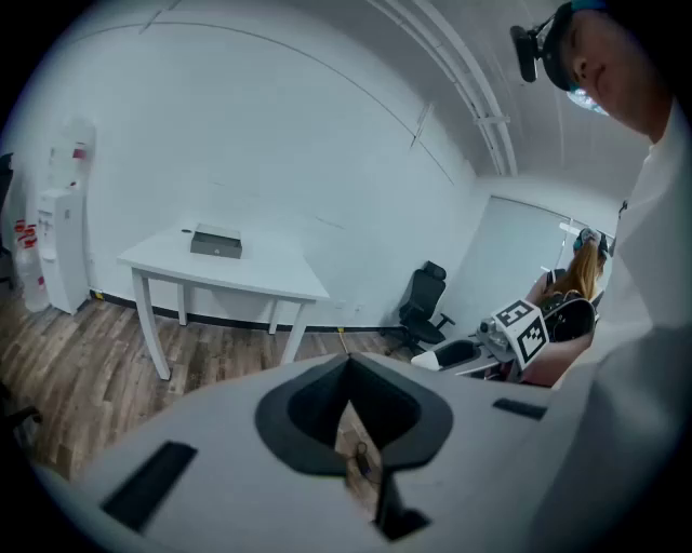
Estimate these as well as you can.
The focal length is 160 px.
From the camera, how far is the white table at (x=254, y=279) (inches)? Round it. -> ~24 in
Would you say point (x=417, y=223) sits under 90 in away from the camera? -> yes
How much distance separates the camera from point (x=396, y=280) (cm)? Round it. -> ~185 cm
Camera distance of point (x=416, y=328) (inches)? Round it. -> ~65 in
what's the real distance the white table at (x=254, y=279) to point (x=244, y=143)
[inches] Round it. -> ~34 in
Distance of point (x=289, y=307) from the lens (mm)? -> ~1350 mm
